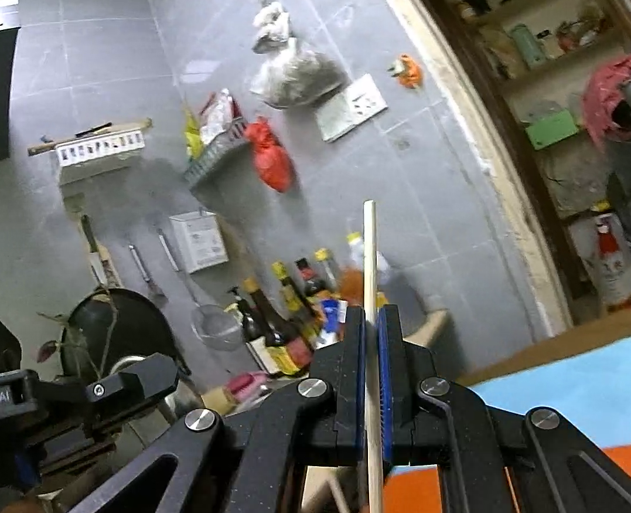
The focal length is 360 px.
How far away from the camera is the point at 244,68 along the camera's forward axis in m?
0.883

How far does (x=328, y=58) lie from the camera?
699mm

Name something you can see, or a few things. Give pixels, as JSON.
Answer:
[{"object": "wooden chopstick", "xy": [370, 274]}]

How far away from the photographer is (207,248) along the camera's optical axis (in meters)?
0.950

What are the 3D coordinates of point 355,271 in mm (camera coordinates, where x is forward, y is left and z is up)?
(786, -88, -34)

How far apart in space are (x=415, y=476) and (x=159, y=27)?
1.488m

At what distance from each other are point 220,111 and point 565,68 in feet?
5.570

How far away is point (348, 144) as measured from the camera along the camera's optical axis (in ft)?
2.559

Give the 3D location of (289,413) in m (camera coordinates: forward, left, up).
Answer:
(0.072, 0.006, -0.034)

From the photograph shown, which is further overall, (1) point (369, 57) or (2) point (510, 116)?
(2) point (510, 116)

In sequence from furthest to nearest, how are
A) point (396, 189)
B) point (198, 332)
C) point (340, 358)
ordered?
point (198, 332)
point (396, 189)
point (340, 358)

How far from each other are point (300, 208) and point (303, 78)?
0.345 metres

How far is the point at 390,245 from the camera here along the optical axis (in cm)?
81.4

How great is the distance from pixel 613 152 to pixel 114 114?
171.5 centimetres

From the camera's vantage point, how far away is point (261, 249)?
1.080 metres

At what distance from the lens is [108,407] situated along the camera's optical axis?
0.426 feet

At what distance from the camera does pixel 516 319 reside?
691mm
